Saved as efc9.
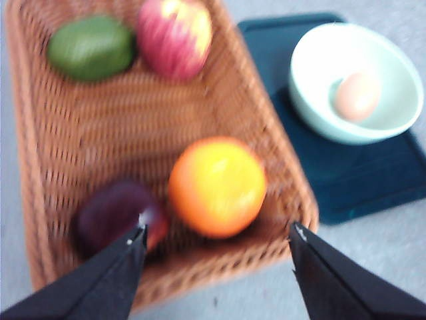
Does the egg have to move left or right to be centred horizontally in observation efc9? Left.
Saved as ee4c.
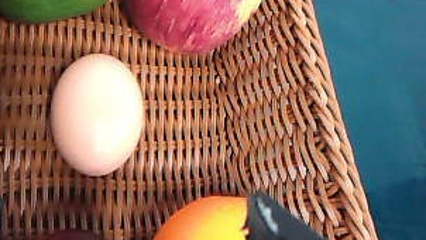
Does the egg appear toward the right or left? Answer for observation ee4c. Left.
